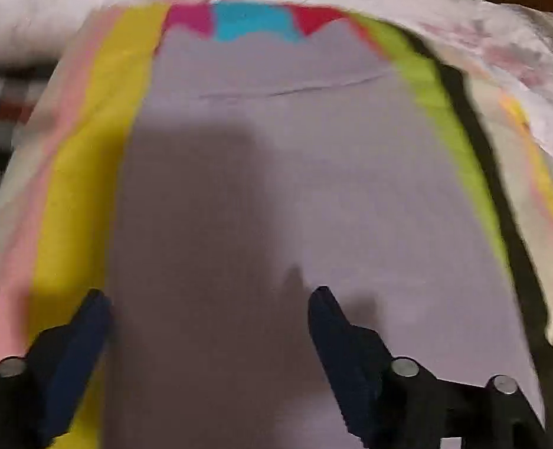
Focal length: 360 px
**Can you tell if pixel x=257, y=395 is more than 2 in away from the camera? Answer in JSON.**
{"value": true}

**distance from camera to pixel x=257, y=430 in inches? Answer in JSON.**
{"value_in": 4.1}

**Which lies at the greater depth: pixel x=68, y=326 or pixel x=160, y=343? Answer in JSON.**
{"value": "pixel x=160, y=343"}

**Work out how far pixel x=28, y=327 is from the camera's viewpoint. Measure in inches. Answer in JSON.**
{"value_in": 3.7}

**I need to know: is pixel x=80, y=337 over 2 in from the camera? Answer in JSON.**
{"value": true}

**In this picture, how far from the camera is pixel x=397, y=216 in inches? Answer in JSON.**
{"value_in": 6.4}

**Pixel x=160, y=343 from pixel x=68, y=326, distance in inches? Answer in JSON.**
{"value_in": 1.4}

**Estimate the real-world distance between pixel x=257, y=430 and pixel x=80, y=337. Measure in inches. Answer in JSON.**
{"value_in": 2.4}

